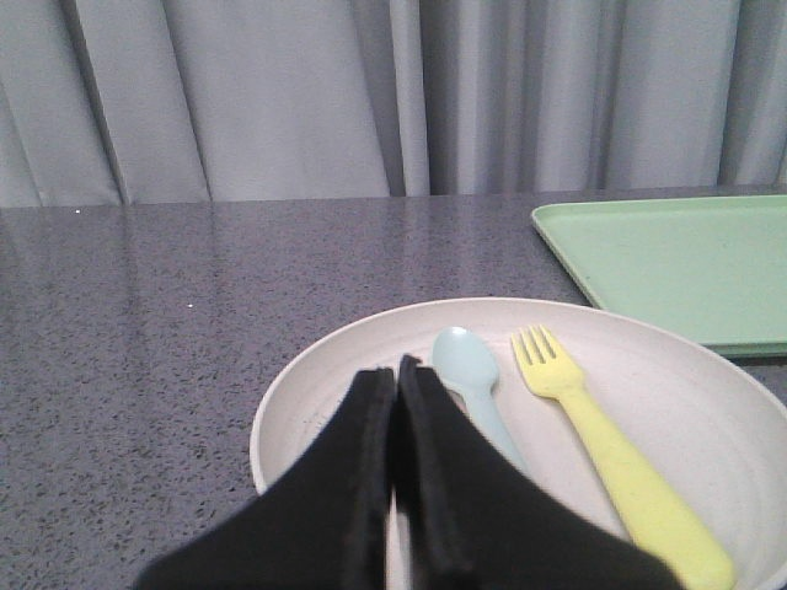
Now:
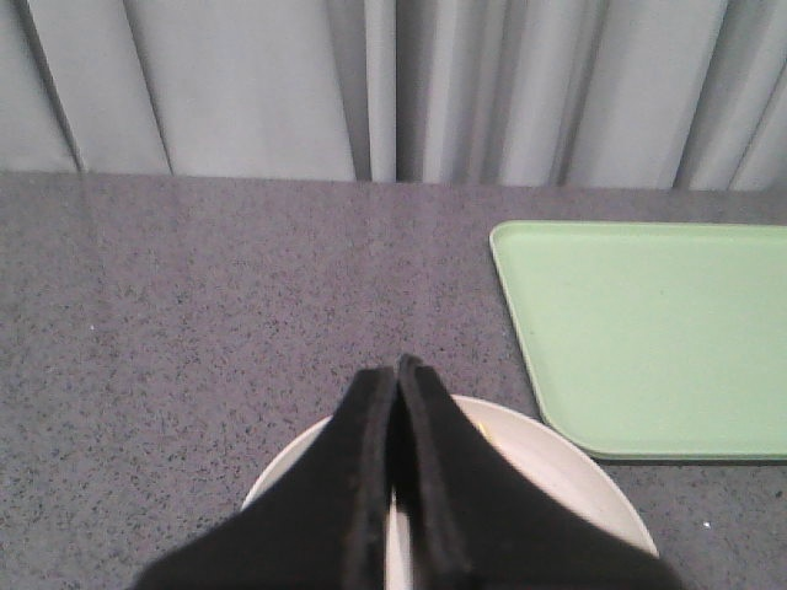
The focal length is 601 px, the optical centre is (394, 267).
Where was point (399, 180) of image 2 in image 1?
[433, 194]
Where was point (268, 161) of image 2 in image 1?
[304, 184]
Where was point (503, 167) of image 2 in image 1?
[538, 177]
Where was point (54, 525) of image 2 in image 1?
[70, 432]
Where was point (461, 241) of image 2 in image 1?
[502, 226]
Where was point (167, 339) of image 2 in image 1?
[202, 300]
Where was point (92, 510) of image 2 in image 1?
[113, 419]
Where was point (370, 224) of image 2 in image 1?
[407, 221]
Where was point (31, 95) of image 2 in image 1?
[82, 130]
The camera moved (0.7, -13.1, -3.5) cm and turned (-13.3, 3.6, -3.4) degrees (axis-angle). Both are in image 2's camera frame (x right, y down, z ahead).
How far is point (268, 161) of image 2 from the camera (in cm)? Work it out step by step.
Match in image 1: (304, 184)
Lens distortion: small
With the camera's turn undone = (304, 184) rotated by (13.3, -3.6, 3.4) degrees = (268, 25)
Disparity in y = 25 - 161 = -136 px
Pixels from centre = 25 - 267 = -242 px
Depth = (focal length * move down - pixels from centre * move ahead) / disparity = (601 * (-13.1) - (-242) * (-3.5)) / (-136) = (-7873.1 - 847) / (-136) = -8720.1 / (-136) = 64.1 cm
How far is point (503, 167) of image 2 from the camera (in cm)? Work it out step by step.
Match in image 1: (538, 177)
Lens distortion: small
With the camera's turn undone = (538, 177) rotated by (13.3, -3.6, 3.4) degrees = (516, 37)
Disparity in y = 37 - 167 = -130 px
Pixels from centre = 37 - 267 = -230 px
Depth = (focal length * move down - pixels from centre * move ahead) / disparity = (601 * (-13.1) - (-230) * (-3.5)) / (-130) = (-7873.1 - 805) / (-130) = -8678.1 / (-130) = 66.8 cm
